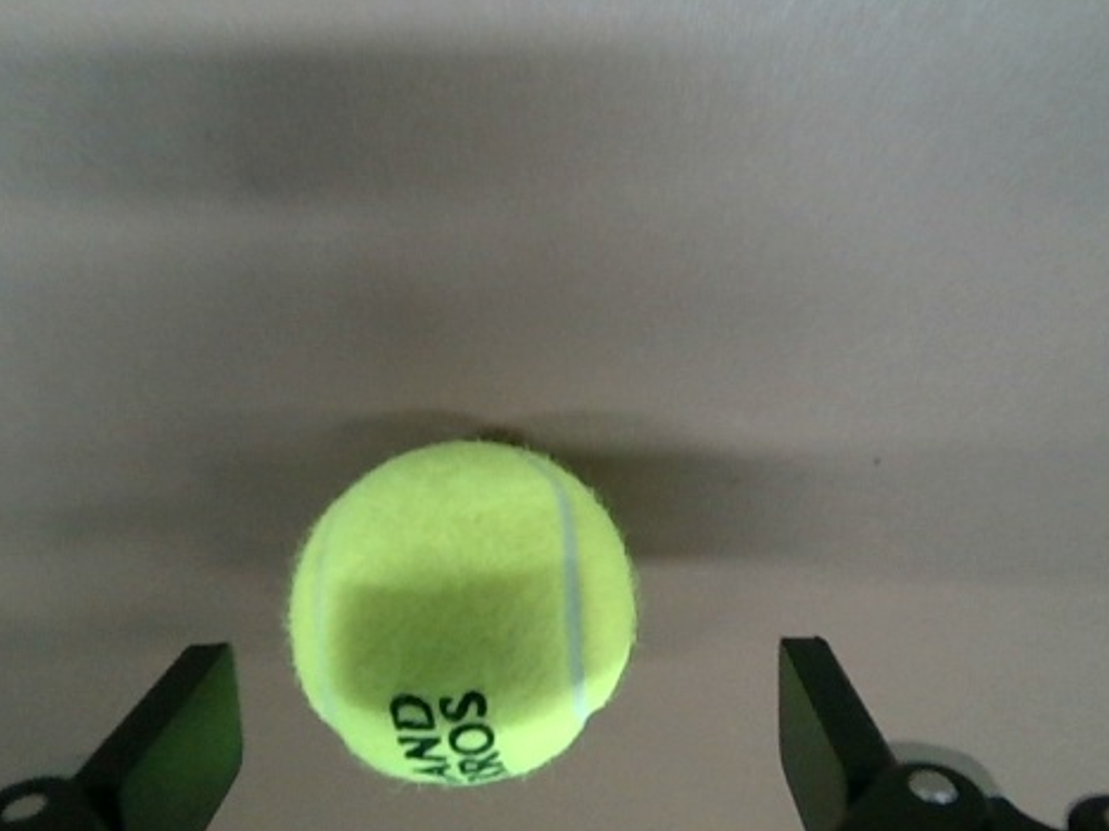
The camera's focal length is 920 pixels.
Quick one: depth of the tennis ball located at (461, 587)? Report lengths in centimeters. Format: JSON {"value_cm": 15.6}
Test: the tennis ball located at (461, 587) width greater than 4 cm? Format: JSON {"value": true}
